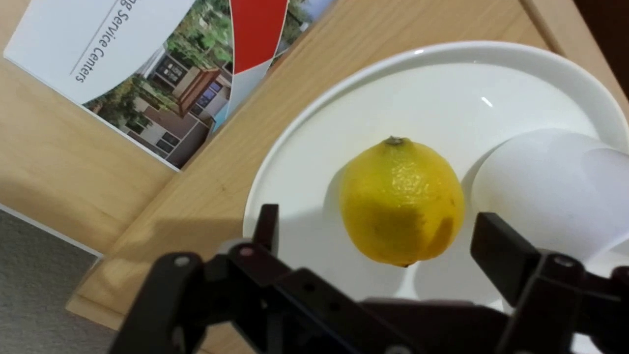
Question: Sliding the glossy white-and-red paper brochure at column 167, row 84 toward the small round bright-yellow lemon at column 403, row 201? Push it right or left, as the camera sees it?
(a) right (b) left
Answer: a

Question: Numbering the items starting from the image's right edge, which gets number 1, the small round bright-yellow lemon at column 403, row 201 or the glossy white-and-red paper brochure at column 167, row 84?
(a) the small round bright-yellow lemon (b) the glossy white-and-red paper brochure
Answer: a

